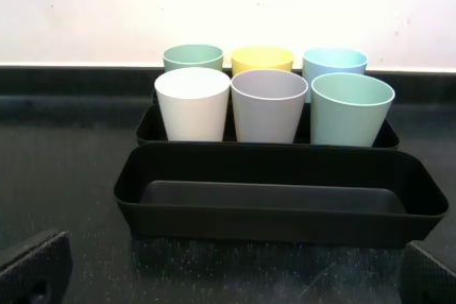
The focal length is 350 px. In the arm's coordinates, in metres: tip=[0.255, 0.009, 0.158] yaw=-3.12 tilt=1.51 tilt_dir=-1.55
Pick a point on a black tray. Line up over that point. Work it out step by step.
Black tray: pixel (150, 129)
Spot straight below the gripper: below the image
Error right in the image ≈ -0.094 m
Error up in the image ≈ 0.278 m
Image right, in the arm's axes = (cos(yaw), sin(yaw)) = (cos(-3.12), sin(-3.12)) = (-1.000, -0.022)
Image up, in the arm's axes = (-sin(yaw), cos(yaw)) = (0.022, -1.000)
Move = error right * image right + error up * image up = -0.094 * (-1.000, -0.022) + 0.278 * (0.022, -1.000) = (0.100, -0.276) m
Goal = tip + move = (0.255, 0.009) + (0.100, -0.276) = (0.355, -0.267) m
Length of the move = sqrt(0.100^2 + (-0.276)^2) = 0.294 m
Already lined up (within 0.02 m)? 0.294 >= 0.02, so no
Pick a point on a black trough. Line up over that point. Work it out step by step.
Black trough: pixel (277, 198)
Spot straight below the gripper: below the image
Error right in the image ≈ 0.044 m
Error up in the image ≈ 0.200 m
Image right, in the arm's axes = (cos(yaw), sin(yaw)) = (cos(-3.12), sin(-3.12)) = (-1.000, -0.022)
Image up, in the arm's axes = (-sin(yaw), cos(yaw)) = (0.022, -1.000)
Move = error right * image right + error up * image up = 0.044 * (-1.000, -0.022) + 0.200 * (0.022, -1.000) = (-0.040, -0.201) m
Goal = tip + move = (0.255, 0.009) + (-0.040, -0.201) = (0.215, -0.192) m
Length of the move = sqrt((-0.040)^2 + (-0.201)^2) = 0.205 m
Already lined up (within 0.02 m)? 0.205 >= 0.02, so no
